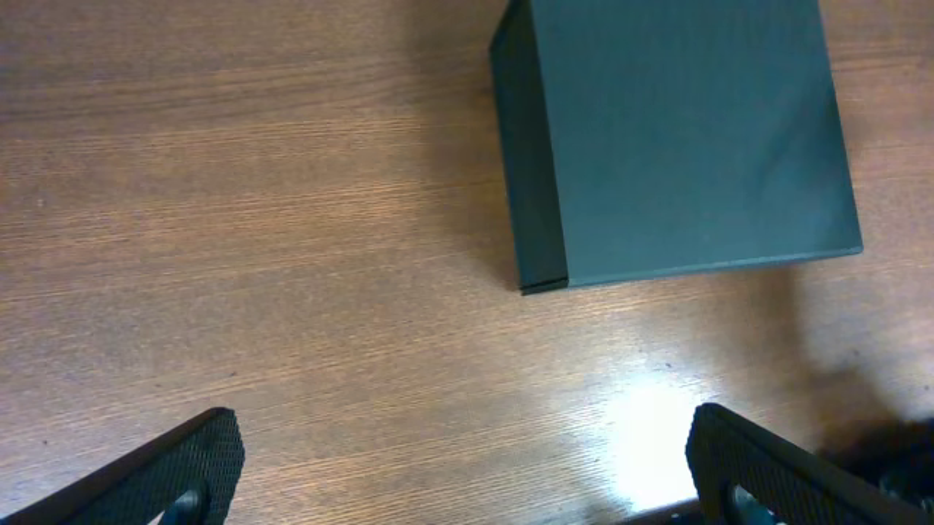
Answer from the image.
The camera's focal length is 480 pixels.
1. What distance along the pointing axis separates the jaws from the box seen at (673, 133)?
20.9 cm forward.
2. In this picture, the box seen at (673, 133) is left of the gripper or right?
From what I can see, right.
